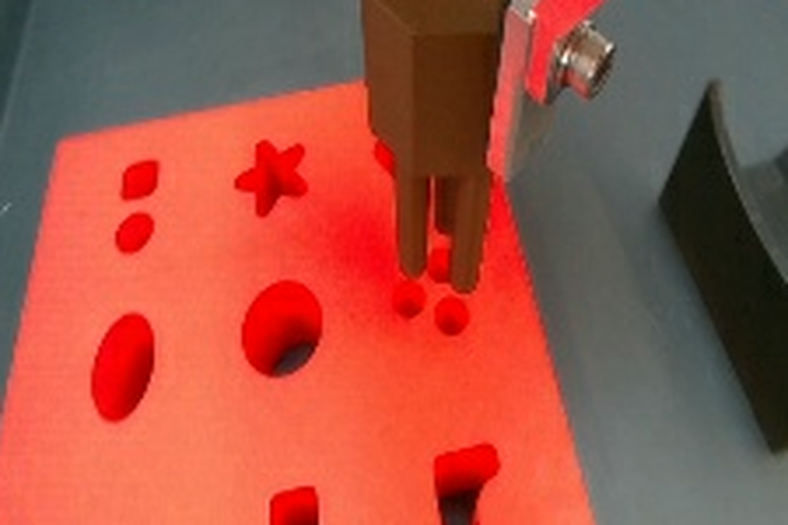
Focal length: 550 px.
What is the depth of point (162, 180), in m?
0.28
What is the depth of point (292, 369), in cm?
28.2
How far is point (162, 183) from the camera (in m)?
0.28
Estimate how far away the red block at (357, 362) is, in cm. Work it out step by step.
True size: about 23.0 cm
Endpoints: (15, 362), (548, 362)
Apparent size = 548 - 15 = 533 px
Depth = focal length * true size / apparent size = 550 * 23.0 / 533 = 23.7 cm
